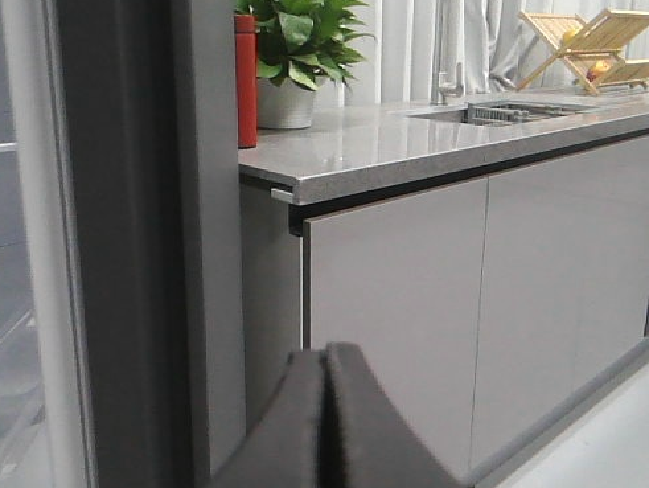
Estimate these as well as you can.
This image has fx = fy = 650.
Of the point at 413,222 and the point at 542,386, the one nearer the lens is the point at 413,222.
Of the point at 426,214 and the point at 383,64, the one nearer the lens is the point at 426,214.
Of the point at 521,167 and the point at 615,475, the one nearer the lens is the point at 521,167.
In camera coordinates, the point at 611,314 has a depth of 1.78 m.
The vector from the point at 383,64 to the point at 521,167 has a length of 0.70 m.
